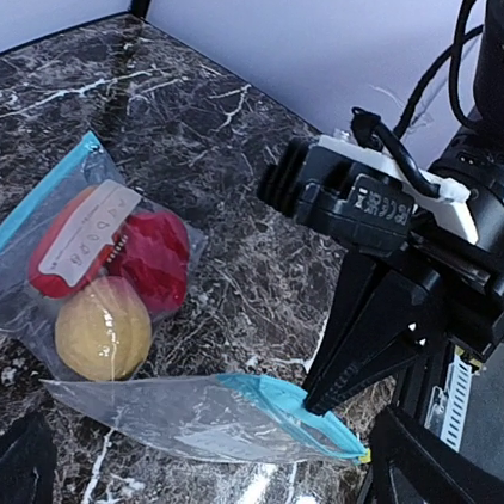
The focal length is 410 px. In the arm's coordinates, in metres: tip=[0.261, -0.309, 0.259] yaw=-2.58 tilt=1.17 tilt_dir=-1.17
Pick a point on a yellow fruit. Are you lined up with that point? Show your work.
Yellow fruit: at (102, 324)
Going straight down, the gripper lands at: (104, 485)
Offset right in the image ≈ -0.020 m
Offset up in the image ≈ 0.107 m
Image right, in the arm's axes = (cos(yaw), sin(yaw)) = (cos(-2.58), sin(-2.58)) = (-0.846, -0.533)
Image up, in the arm's axes = (-sin(yaw), cos(yaw)) = (0.533, -0.846)
Move = offset right × image right + offset up × image up = -0.020 × (-0.846, -0.533) + 0.107 × (0.533, -0.846) = (0.074, -0.080) m
New position = tip + move = (0.261, -0.309) + (0.074, -0.080) = (0.335, -0.389) m
Length of the move = √(0.074² + (-0.080)²) = 0.109 m
Lined up (within 0.02 m)? 0.109 ≥ 0.02, so no
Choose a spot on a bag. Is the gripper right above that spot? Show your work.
Bag: at (78, 276)
Going straight down, the gripper lands at: (104, 485)
Offset right in the image ≈ -0.042 m
Offset up in the image ≈ 0.132 m
Image right, in the arm's axes = (cos(yaw), sin(yaw)) = (cos(-2.58), sin(-2.58)) = (-0.846, -0.533)
Image up, in the arm's axes = (-sin(yaw), cos(yaw)) = (0.533, -0.846)
Move = offset right × image right + offset up × image up = -0.042 × (-0.846, -0.533) + 0.132 × (0.533, -0.846) = (0.106, -0.089) m
New position = tip + move = (0.261, -0.309) + (0.106, -0.089) = (0.367, -0.398) m
Length of the move = √(0.106² + (-0.089)²) = 0.138 m
Lined up (within 0.02 m)? 0.138 ≥ 0.02, so no
